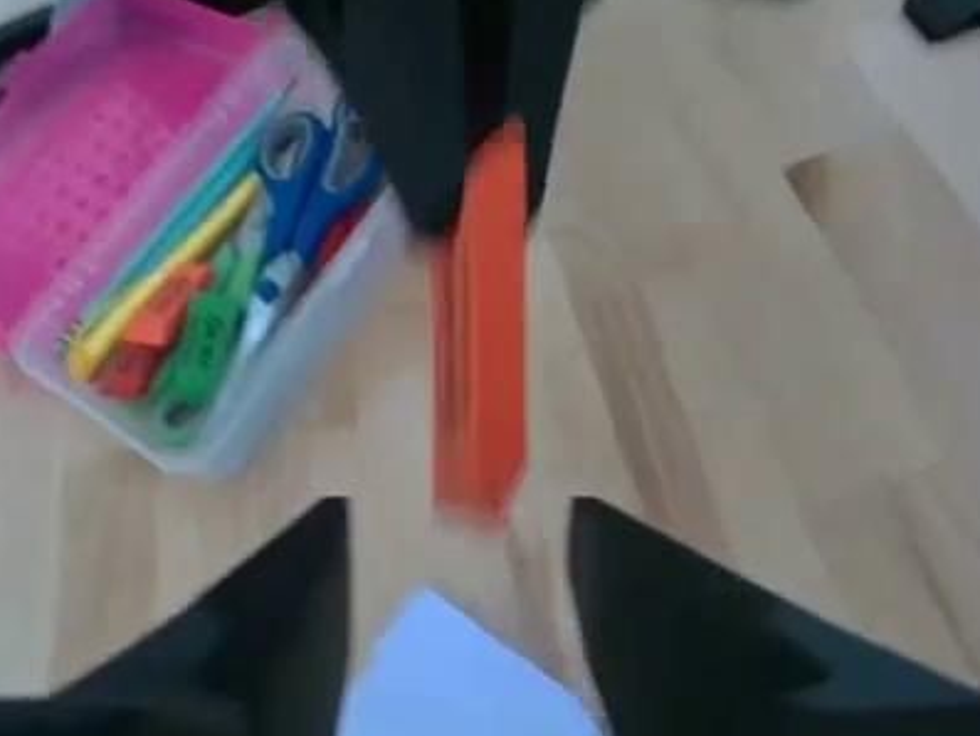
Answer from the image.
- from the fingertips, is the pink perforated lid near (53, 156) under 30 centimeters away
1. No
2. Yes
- 1
